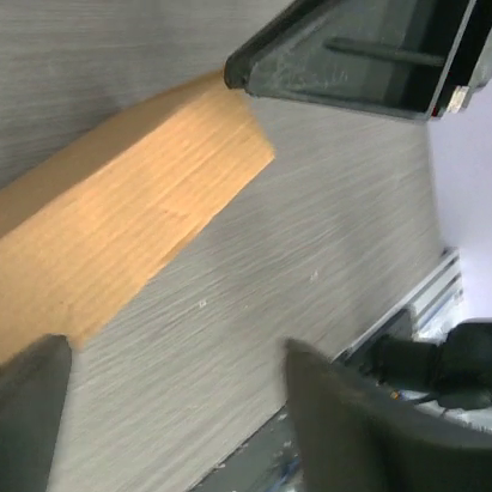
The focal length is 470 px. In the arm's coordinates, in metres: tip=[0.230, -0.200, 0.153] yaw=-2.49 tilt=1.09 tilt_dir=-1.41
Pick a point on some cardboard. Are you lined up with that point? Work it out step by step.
Cardboard: pixel (49, 257)
Going straight down, the gripper lands at: (97, 336)
Gap right in the image ≈ -0.018 m
Gap up in the image ≈ 0.029 m
Image right, in the arm's axes = (cos(yaw), sin(yaw)) = (cos(-2.49), sin(-2.49)) = (-0.795, -0.606)
Image up, in the arm's axes = (-sin(yaw), cos(yaw)) = (0.606, -0.795)
Move = gap right × image right + gap up × image up = -0.018 × (-0.795, -0.606) + 0.029 × (0.606, -0.795) = (0.032, -0.012) m
Goal = tip + move = (0.230, -0.200) + (0.032, -0.012) = (0.262, -0.212) m
Distance to move = √(0.032² + (-0.012)²) = 0.034 m
Lined up (within 0.02 m)? 0.034 ≥ 0.02, so no
